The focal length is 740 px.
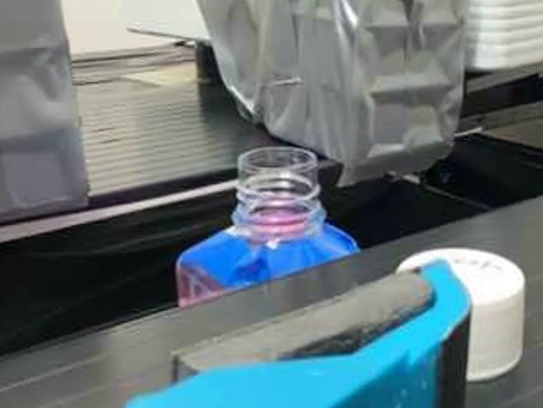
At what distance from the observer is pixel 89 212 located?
38.3cm

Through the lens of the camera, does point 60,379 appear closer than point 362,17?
Yes

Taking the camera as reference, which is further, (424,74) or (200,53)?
(200,53)

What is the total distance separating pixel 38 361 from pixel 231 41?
0.33 m

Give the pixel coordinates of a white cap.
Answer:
[482,309]

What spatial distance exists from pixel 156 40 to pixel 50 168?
645 mm

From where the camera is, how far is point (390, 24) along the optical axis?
15.58 inches

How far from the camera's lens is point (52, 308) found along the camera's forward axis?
0.63m

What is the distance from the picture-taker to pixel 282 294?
0.905 ft

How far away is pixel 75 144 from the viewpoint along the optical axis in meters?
0.36

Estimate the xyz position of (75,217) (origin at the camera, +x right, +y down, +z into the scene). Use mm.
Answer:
(-94, 6, 380)

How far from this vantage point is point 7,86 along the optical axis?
338mm

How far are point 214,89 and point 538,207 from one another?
36.5cm

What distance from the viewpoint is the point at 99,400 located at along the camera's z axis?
0.22 meters

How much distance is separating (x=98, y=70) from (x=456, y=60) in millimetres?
447

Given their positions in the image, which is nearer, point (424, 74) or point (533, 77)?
point (424, 74)

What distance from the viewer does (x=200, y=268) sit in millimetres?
329

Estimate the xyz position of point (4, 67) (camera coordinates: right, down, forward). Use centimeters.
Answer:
(-11.3, -5.9, 33.5)
